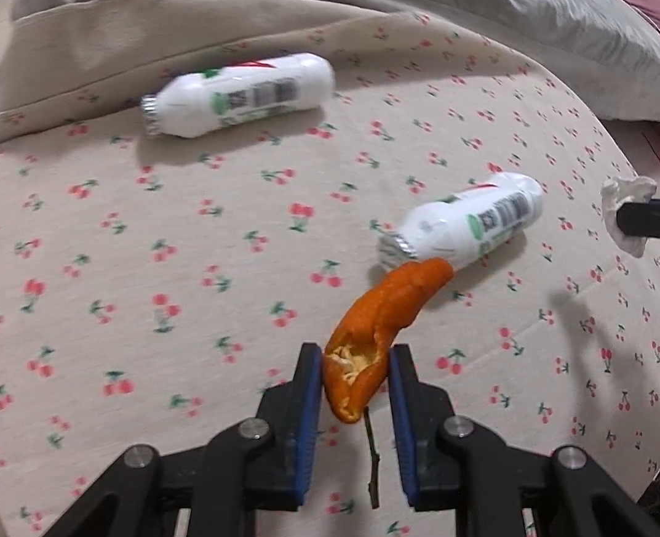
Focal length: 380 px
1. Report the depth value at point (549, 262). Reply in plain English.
Close to 22.4 cm.
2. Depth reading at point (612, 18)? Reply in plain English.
It's about 39.9 cm away.
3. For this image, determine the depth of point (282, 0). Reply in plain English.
Somewhere near 19.1 cm.
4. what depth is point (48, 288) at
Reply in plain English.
That's 15.0 cm.
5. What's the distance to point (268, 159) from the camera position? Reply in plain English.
About 21.1 cm from the camera.
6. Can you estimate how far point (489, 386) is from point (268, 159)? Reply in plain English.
Just about 17.4 cm.
